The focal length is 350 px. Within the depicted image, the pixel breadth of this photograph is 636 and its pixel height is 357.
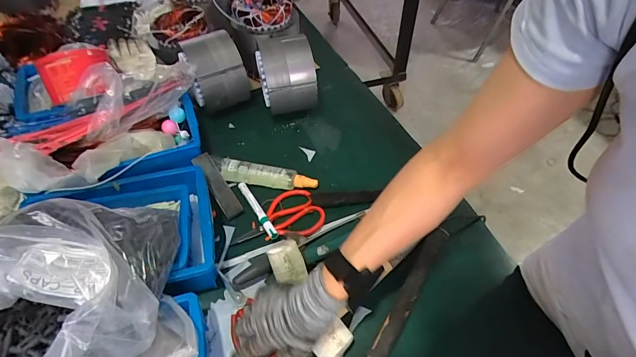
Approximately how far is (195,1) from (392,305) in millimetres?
793

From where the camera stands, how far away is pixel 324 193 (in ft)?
2.084

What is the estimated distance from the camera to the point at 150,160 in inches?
23.49

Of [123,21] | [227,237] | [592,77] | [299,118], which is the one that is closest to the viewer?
[592,77]

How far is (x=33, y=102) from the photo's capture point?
695 mm

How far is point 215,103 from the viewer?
754 mm

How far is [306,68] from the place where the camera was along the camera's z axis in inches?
28.16

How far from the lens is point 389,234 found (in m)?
0.391

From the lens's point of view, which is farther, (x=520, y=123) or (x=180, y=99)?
(x=180, y=99)

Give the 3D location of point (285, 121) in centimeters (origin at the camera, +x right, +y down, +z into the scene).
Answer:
(-7.2, -12.6, 77.1)

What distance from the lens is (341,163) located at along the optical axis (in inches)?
27.84

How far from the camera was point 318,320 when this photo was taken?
0.397 metres

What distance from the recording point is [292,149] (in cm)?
72.5

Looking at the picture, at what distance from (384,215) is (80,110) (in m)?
0.603

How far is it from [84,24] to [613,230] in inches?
45.69

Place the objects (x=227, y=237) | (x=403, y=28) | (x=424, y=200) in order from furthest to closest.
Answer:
(x=403, y=28)
(x=227, y=237)
(x=424, y=200)

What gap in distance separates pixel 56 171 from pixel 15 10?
834 millimetres

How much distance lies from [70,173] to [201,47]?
329 millimetres

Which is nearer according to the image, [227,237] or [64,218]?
[64,218]

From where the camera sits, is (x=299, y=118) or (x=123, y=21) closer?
(x=299, y=118)

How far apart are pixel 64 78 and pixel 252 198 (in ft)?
1.345

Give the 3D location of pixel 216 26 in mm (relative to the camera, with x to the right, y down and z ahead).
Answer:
(-230, -344, 796)

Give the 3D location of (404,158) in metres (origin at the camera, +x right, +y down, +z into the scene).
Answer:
(0.176, -0.041, 0.714)
